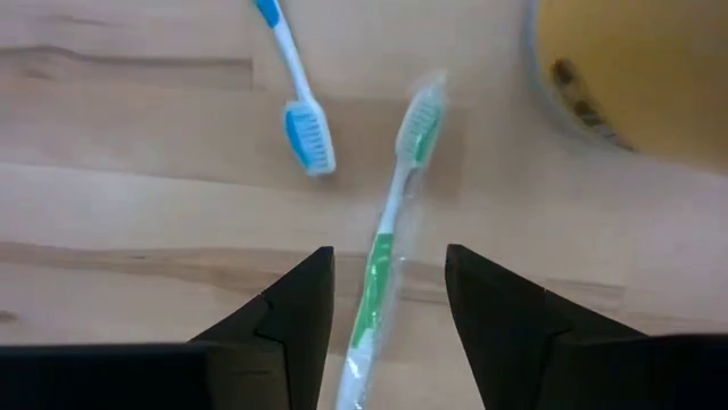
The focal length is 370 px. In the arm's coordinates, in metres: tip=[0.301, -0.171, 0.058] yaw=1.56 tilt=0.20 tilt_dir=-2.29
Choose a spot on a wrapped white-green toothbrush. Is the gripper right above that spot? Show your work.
Wrapped white-green toothbrush: at (381, 263)
Spot straight below the gripper: (407, 209)
Gap right in the image ≈ -0.012 m
Gap up in the image ≈ -0.026 m
Image right, in the arm's axes = (cos(yaw), sin(yaw)) = (cos(1.56), sin(1.56)) = (0.011, 1.000)
Image up, in the arm's axes = (-sin(yaw), cos(yaw)) = (-1.000, 0.011)
Move = gap right · image right + gap up · image up = -0.012 · (0.011, 1.000) + (-0.026) · (-1.000, 0.011) = (0.026, -0.012) m
Goal = tip + move = (0.301, -0.171) + (0.026, -0.012) = (0.327, -0.183) m
Length of the move = √(0.026² + (-0.012)²) = 0.029 m
Lined up (within 0.02 m)? 0.029 ≥ 0.02, so no
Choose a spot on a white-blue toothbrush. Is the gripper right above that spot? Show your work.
White-blue toothbrush: at (298, 108)
Spot straight below the gripper: (407, 209)
Gap right in the image ≈ -0.047 m
Gap up in the image ≈ 0.047 m
Image right, in the arm's axes = (cos(yaw), sin(yaw)) = (cos(1.56), sin(1.56)) = (0.011, 1.000)
Image up, in the arm's axes = (-sin(yaw), cos(yaw)) = (-1.000, 0.011)
Move = gap right · image right + gap up · image up = -0.047 · (0.011, 1.000) + 0.047 · (-1.000, 0.011) = (-0.048, -0.046) m
Goal = tip + move = (0.301, -0.171) + (-0.048, -0.046) = (0.253, -0.217) m
Length of the move = √((-0.048)² + (-0.046)²) = 0.066 m
Lined up (within 0.02 m)? 0.066 ≥ 0.02, so no
